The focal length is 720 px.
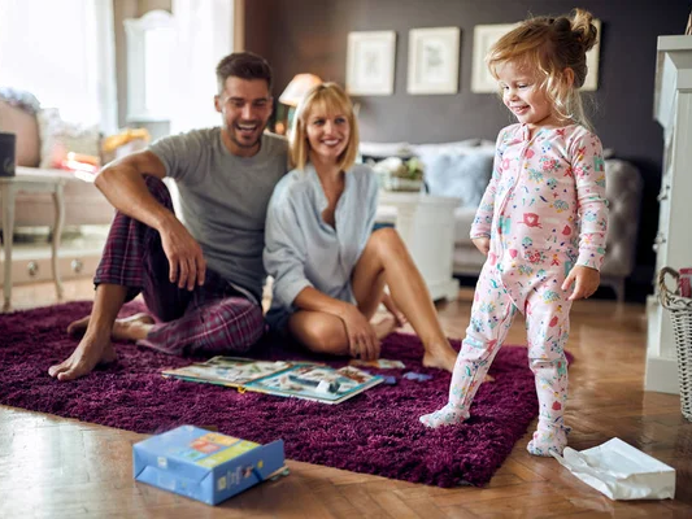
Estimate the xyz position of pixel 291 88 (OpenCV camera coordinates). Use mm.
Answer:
(-395, -1237, 5206)

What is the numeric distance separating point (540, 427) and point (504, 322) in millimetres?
218

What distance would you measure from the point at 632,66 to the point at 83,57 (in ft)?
13.4

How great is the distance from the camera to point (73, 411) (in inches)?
60.2

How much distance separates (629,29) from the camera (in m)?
4.69

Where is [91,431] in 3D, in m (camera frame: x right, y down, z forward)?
(-0.51, 0.35, 1.45)

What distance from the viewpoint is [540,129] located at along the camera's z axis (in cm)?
141

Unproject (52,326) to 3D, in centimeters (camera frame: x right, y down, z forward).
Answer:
(-99, 23, 242)

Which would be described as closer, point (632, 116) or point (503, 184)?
point (503, 184)

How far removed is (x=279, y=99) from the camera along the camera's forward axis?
17.5ft

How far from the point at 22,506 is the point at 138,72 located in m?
5.40

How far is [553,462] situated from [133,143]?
14.0ft

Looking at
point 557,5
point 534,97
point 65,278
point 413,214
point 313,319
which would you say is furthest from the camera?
point 557,5

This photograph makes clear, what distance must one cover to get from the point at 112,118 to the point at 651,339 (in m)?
4.75

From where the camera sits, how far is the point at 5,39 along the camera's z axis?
4968mm

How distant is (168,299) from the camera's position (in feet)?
6.97

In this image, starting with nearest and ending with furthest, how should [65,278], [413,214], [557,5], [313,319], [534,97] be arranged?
[534,97] < [313,319] < [413,214] < [65,278] < [557,5]

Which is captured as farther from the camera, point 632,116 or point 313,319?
point 632,116

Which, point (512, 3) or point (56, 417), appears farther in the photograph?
point (512, 3)

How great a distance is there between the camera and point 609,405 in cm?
179

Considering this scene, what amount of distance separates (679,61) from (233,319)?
137 centimetres

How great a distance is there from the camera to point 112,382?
1743mm

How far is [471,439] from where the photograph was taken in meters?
1.40
